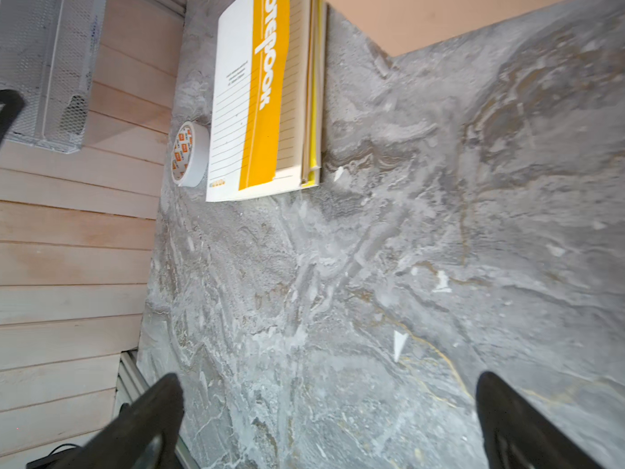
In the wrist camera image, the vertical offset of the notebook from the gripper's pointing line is 70 mm up.
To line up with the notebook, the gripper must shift left.
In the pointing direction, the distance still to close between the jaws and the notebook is 252 mm.
